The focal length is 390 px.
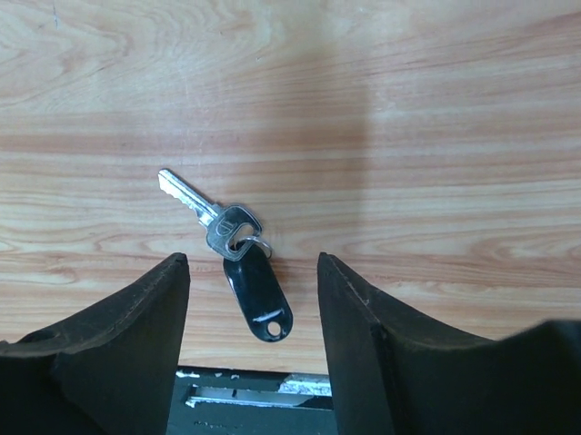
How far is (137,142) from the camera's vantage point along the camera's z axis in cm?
16.6

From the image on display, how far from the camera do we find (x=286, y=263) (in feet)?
0.61

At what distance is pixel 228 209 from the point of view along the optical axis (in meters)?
0.17

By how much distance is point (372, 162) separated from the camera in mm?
165

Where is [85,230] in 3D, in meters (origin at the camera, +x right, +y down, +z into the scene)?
(-0.102, 0.006, 0.184)

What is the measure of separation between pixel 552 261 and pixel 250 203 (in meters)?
0.13

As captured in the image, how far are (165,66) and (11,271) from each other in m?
0.14

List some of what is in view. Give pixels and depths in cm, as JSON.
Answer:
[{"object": "silver key", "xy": [204, 207], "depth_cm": 17.4}, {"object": "black metal rail", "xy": [254, 390], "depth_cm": 21.5}]

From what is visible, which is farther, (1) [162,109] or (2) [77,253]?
(2) [77,253]

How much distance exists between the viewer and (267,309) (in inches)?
6.90

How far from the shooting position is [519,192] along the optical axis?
16.7 centimetres

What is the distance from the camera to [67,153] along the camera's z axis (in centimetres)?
16.9

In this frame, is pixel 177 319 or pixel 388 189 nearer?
pixel 177 319

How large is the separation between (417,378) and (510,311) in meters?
0.15

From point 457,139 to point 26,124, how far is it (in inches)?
7.29

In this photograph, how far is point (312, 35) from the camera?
0.484 ft

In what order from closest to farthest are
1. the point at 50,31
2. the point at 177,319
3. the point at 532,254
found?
the point at 177,319 → the point at 50,31 → the point at 532,254

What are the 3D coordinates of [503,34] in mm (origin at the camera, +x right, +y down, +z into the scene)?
(75, -65, 145)
